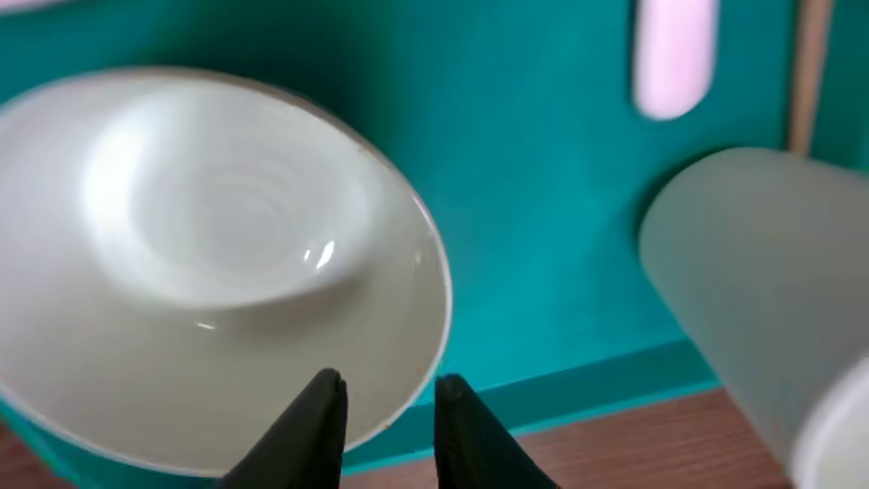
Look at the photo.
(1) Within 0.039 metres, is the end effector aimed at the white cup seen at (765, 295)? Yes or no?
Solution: No.
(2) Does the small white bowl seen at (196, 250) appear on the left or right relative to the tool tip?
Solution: Left, as far as I can tell.
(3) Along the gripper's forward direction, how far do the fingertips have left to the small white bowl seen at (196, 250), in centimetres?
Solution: About 6.6 centimetres along the axis.
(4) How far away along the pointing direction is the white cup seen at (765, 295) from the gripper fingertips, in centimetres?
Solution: Close to 2.4 centimetres.
